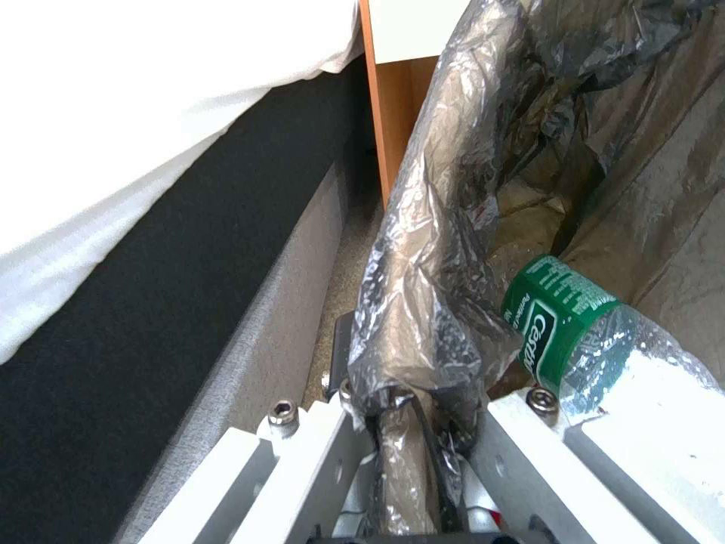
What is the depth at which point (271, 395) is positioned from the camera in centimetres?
46.6

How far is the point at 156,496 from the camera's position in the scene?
12.44 inches

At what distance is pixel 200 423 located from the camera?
35.9cm

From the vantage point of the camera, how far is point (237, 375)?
39.7cm

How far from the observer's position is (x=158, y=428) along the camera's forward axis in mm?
323

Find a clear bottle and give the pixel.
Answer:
(596, 332)

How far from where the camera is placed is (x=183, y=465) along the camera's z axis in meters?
0.335

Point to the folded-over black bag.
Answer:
(430,250)

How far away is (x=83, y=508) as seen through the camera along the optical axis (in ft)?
0.871

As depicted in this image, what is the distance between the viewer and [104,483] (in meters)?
0.279
